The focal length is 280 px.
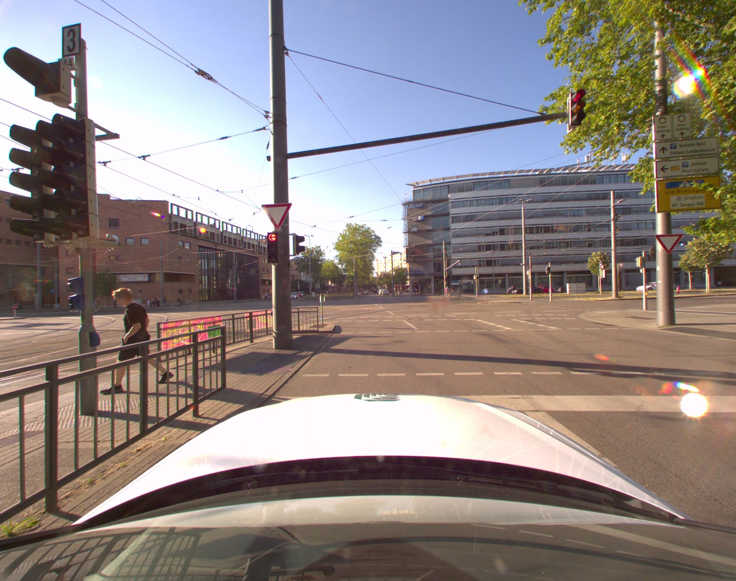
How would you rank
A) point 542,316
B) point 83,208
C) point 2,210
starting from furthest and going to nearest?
point 2,210, point 542,316, point 83,208

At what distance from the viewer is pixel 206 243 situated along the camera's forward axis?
63.5 m

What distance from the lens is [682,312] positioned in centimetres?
1373

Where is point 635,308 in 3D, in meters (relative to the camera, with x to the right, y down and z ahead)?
(16.72, 1.23, 17.53)

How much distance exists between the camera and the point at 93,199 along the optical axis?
3.18m

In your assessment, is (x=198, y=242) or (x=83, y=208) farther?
(x=198, y=242)

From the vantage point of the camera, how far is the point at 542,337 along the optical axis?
8.57 metres

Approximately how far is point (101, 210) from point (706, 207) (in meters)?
16.7

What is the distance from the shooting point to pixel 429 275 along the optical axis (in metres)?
62.9

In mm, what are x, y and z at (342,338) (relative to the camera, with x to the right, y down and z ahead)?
(-1009, 1605, 9094)

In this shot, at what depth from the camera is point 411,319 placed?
14.4 metres

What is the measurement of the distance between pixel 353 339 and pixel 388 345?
159 cm

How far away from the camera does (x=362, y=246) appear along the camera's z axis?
68597 mm

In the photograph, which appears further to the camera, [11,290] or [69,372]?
[11,290]

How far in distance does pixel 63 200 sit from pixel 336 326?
366 inches

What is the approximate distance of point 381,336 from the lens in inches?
365

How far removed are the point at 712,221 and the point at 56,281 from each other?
74.2 metres

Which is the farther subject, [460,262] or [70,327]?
[460,262]

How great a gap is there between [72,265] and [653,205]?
7751 cm

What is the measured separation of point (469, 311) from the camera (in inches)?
707

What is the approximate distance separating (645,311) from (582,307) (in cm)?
429

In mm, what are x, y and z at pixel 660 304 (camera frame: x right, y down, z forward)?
(20202, 1064, 19370)

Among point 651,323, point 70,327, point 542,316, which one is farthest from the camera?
point 70,327
